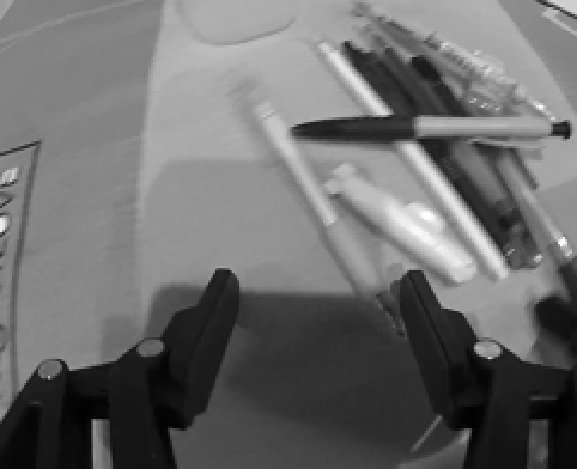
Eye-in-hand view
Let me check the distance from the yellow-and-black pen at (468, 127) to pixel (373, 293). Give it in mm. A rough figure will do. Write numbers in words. eighty millimetres
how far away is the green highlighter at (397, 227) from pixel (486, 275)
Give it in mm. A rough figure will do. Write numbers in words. forty-five millimetres
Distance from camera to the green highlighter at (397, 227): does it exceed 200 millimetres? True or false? false
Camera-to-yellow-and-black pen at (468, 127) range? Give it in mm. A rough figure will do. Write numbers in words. one hundred thirty-four millimetres
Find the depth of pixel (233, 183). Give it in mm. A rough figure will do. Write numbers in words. one hundred forty-four millimetres
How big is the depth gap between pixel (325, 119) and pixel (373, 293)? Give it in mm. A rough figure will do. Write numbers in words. twenty-two millimetres
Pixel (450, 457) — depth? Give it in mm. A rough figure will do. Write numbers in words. one hundred four millimetres
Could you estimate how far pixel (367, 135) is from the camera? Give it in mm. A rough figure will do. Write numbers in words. one hundred forty-four millimetres
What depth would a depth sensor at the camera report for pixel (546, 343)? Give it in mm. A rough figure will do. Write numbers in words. one hundred eighteen millimetres
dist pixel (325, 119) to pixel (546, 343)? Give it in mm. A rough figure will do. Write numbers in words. one hundred thirty-seven millimetres
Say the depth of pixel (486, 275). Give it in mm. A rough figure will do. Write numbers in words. one hundred thirty millimetres
